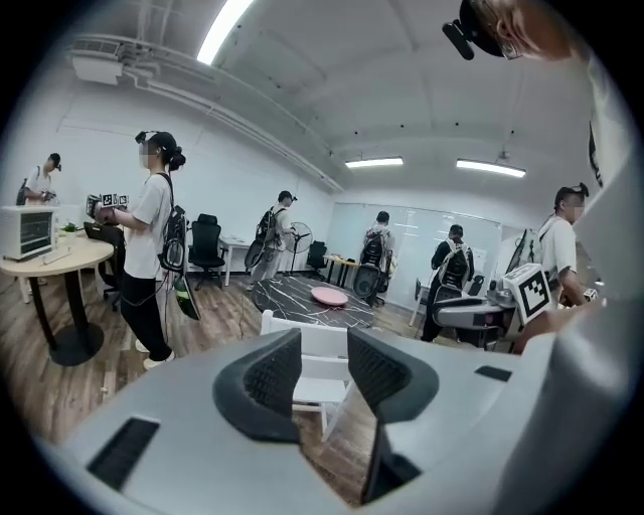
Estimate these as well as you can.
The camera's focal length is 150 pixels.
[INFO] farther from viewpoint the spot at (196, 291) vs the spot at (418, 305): spot at (418, 305)
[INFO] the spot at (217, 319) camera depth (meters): 1.4
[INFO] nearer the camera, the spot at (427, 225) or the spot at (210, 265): spot at (210, 265)
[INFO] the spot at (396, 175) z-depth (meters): 3.3
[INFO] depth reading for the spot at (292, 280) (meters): 1.2
